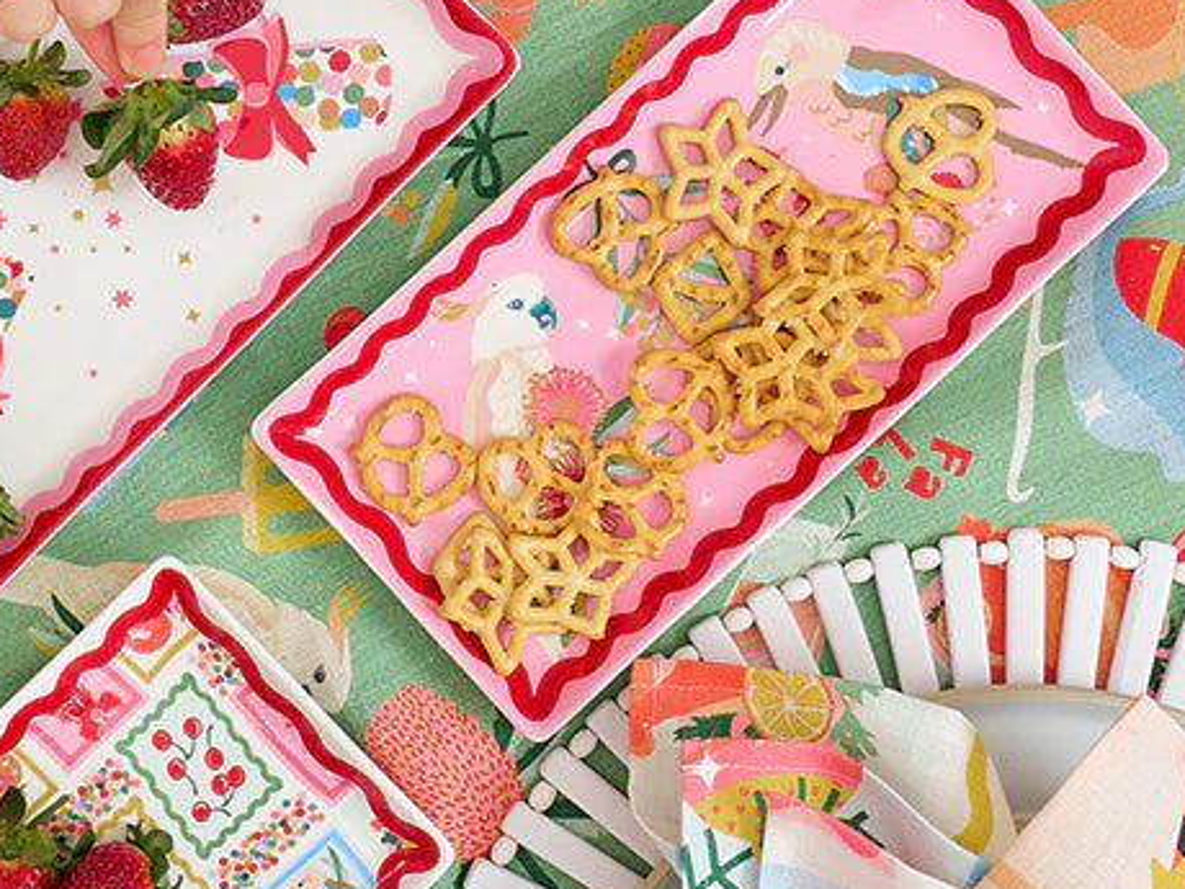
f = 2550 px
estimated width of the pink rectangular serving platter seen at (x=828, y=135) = 132 mm
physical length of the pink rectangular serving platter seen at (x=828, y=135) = 265 mm
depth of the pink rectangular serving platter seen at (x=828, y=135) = 789 mm
